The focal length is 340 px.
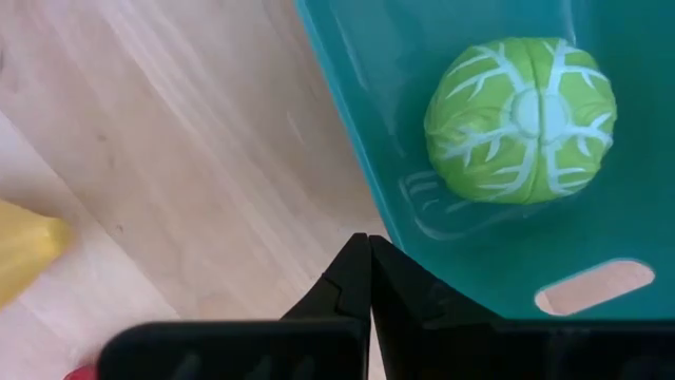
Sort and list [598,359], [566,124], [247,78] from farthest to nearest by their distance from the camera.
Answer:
[247,78] → [566,124] → [598,359]

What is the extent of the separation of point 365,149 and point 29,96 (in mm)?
115

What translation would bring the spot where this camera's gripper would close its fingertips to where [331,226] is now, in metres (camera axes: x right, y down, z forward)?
(-0.013, -0.006, 0.023)

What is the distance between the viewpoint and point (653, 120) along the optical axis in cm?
12.0

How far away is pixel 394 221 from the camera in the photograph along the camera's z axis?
0.432 feet

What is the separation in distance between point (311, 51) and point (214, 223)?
7.2 centimetres

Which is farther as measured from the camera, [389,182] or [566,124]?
[389,182]

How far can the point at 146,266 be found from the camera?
132mm

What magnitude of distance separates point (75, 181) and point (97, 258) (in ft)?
0.10

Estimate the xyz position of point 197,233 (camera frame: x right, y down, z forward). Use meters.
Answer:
(-0.054, 0.016, 0.130)

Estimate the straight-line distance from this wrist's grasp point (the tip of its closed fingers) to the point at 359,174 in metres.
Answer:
0.03

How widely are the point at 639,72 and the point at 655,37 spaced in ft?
0.04

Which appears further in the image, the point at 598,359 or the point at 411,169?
the point at 411,169

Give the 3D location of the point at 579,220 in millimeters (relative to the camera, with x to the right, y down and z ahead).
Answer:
(95, 11, 134)

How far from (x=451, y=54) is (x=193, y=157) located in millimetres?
97

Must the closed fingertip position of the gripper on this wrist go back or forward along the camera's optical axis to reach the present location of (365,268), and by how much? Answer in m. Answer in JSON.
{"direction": "back", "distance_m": 0.029}

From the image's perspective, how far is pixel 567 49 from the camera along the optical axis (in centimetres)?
9.7

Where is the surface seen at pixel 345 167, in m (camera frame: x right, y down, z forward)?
(0.002, -0.010, 0.127)

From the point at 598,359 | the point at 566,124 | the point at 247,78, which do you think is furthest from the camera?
the point at 247,78

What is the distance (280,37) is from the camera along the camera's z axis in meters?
0.11

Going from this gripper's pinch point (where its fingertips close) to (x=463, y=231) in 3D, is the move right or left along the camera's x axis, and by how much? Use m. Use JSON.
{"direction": "right", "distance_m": 0.038}

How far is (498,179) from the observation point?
101 millimetres

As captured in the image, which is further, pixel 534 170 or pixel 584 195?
pixel 584 195

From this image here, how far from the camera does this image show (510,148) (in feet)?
0.31

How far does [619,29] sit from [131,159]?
173mm

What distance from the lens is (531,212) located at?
131mm

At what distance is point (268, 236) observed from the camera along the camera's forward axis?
13.3cm
